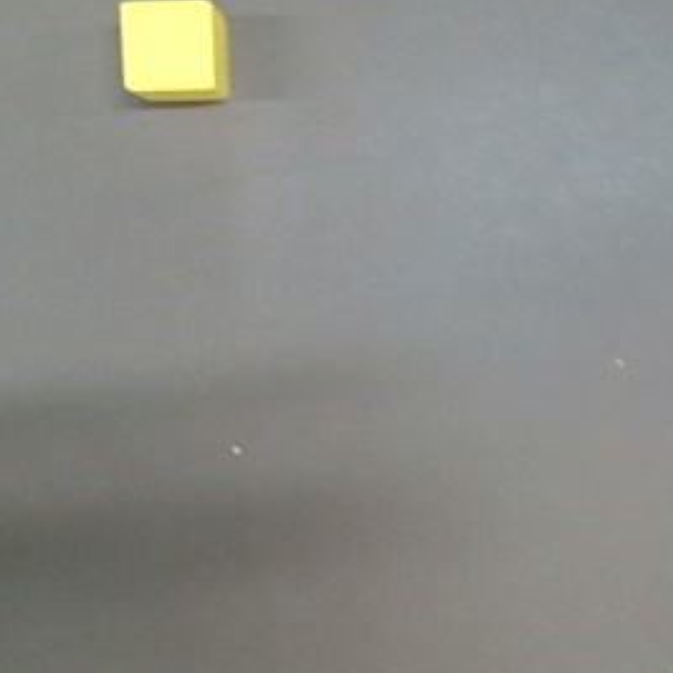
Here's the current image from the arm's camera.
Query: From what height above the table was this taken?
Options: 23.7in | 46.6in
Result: 23.7in
